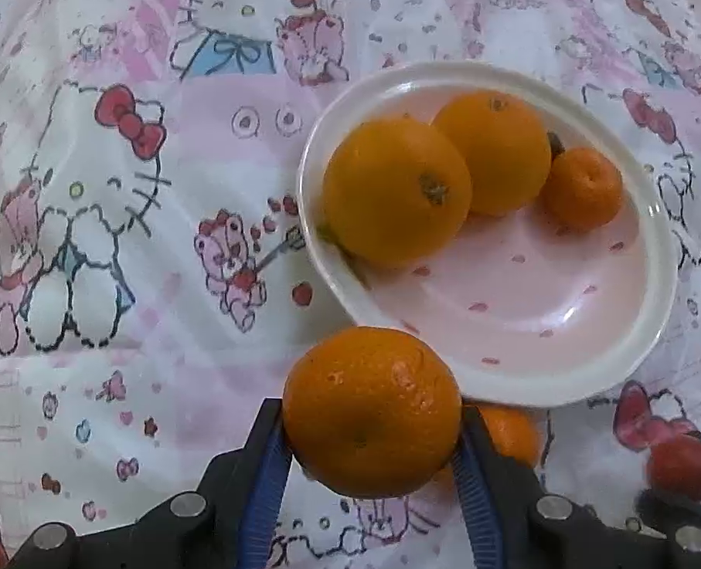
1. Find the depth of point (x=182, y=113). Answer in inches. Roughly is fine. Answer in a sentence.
Point (x=182, y=113) sits 9 in from the camera.
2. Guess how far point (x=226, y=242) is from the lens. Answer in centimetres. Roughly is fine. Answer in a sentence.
Measured from the camera, point (x=226, y=242) is 20 cm away.
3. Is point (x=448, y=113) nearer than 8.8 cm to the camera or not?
No.
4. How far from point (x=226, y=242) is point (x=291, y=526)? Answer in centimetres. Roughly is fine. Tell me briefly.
Straight-line distance, point (x=291, y=526) to point (x=226, y=242): 12 cm.
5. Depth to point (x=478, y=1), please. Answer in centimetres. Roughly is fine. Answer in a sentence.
Along the camera's viewing axis, point (x=478, y=1) is 29 cm out.
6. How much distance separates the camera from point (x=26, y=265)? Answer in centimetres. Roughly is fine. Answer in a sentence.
In this image, the depth of point (x=26, y=265) is roughly 18 cm.
